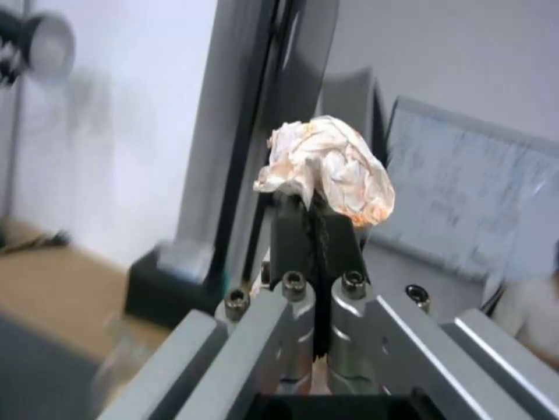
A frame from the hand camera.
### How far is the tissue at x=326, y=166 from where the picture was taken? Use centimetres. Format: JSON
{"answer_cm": 13.4}

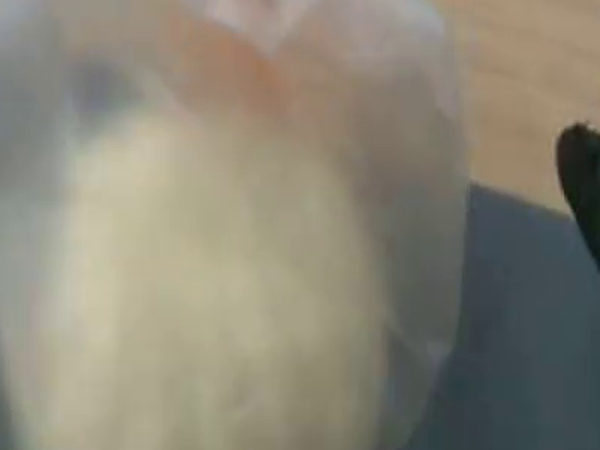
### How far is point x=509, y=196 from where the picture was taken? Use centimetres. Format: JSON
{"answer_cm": 20.4}

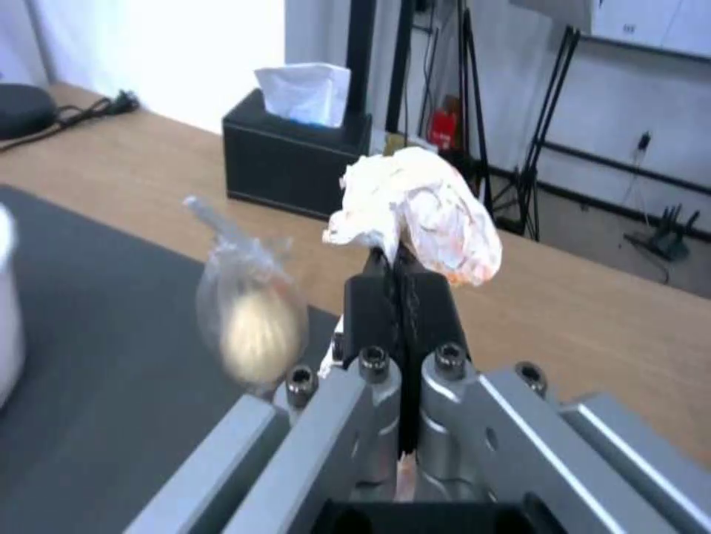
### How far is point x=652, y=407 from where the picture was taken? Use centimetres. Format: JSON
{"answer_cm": 40.4}

